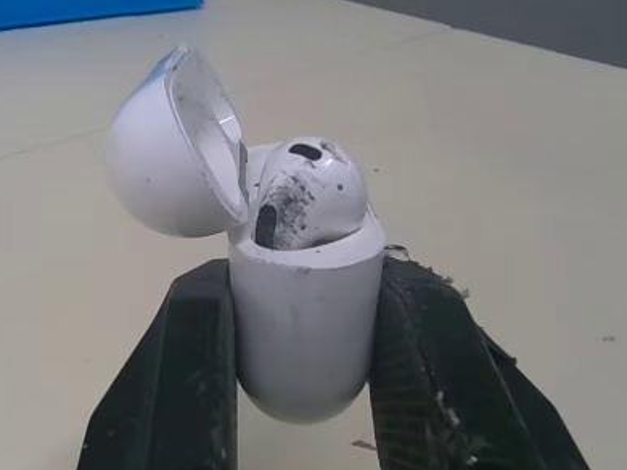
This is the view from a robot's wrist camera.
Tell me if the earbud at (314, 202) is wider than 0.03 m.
No
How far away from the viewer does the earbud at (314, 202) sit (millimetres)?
75 mm
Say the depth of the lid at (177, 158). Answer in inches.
2.8 in
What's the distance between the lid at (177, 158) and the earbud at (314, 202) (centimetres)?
1.7 cm
